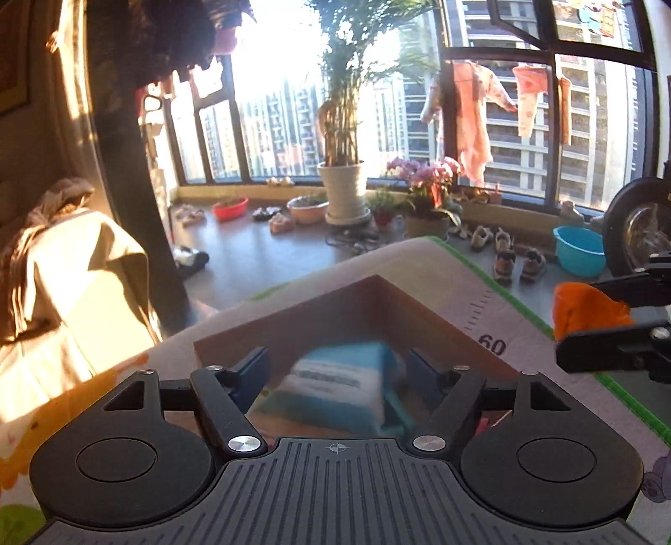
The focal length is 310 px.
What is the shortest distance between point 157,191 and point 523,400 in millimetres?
1636

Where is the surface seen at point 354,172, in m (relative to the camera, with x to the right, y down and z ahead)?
(0.112, -0.636, 1.838)

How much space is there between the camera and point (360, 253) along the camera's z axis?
1738 mm

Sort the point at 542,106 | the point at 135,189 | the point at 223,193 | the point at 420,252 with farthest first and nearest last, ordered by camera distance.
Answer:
1. the point at 223,193
2. the point at 542,106
3. the point at 135,189
4. the point at 420,252

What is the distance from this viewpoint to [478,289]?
0.35 metres

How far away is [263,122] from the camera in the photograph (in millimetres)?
2603

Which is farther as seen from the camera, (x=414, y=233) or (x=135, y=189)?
(x=414, y=233)

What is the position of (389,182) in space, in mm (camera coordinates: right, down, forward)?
(341, -596, 1920)

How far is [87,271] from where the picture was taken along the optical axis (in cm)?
60.6

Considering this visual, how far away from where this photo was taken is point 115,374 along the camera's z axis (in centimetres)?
29.7

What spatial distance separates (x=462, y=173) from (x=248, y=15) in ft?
6.07

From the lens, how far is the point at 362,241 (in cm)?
186.5

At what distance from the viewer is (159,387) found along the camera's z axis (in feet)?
0.25

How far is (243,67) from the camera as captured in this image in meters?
2.35

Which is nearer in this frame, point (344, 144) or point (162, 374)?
point (162, 374)

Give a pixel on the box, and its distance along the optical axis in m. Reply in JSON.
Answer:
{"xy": [427, 312], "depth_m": 0.254}

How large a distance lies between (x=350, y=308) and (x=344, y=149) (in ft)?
5.67

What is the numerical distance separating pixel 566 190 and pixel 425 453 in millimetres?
2046

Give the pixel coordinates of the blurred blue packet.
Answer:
(335, 390)
